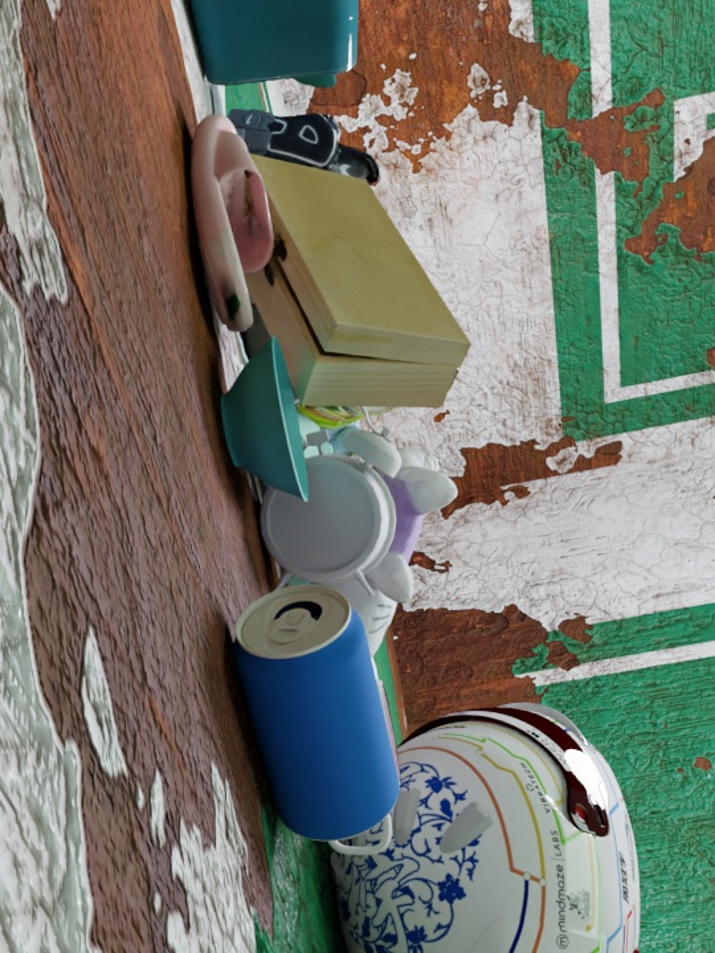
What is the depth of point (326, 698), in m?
0.69
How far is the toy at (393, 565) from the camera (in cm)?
106.5
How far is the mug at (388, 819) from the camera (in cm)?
84.2
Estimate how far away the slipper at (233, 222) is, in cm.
93.8
